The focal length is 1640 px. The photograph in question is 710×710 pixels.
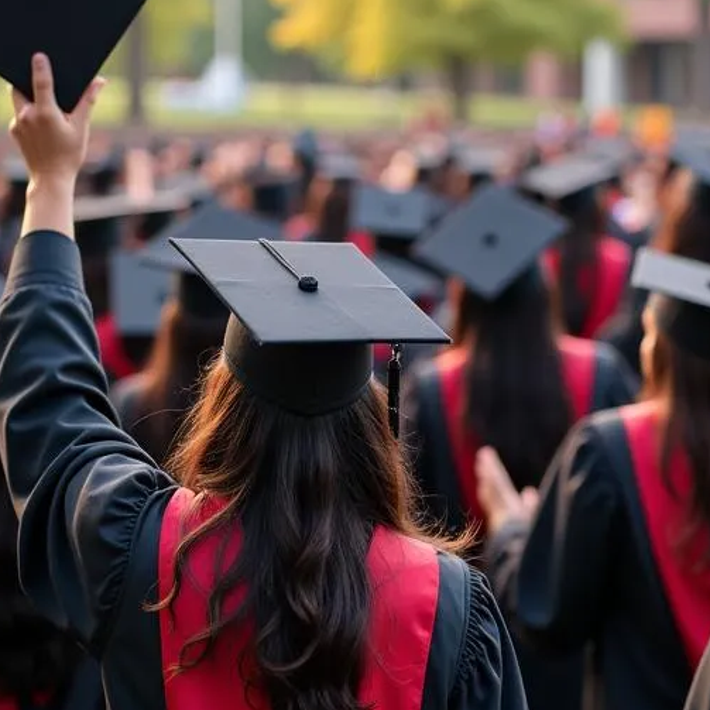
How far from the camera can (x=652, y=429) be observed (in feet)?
12.1

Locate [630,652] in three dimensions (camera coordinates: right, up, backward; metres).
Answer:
(0.63, -0.68, -3.77)

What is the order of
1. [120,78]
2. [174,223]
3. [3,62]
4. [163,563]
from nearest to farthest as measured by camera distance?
[163,563] < [3,62] < [174,223] < [120,78]

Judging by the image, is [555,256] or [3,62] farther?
[555,256]

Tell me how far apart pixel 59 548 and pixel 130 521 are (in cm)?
16

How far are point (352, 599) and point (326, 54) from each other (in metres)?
59.7

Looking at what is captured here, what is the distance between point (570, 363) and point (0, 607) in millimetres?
2035

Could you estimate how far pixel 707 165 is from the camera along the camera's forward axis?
7.05 metres

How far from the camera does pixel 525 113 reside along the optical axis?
50682mm

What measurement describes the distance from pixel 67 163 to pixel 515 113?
49.0 metres

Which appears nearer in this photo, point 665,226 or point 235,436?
point 235,436

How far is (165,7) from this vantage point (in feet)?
199

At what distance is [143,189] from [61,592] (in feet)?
23.6

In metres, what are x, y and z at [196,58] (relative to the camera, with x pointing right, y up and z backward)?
(-7.25, 13.60, -74.98)

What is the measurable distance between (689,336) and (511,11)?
33557 millimetres

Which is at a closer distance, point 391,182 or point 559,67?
point 391,182

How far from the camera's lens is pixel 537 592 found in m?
3.78

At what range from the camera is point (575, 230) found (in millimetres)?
7397

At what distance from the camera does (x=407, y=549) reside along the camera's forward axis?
216cm

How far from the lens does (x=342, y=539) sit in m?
2.08

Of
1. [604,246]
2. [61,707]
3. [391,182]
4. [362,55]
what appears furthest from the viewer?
[362,55]

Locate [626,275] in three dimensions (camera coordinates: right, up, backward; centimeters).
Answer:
(123, 36, -745)

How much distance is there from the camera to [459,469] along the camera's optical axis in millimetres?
4671
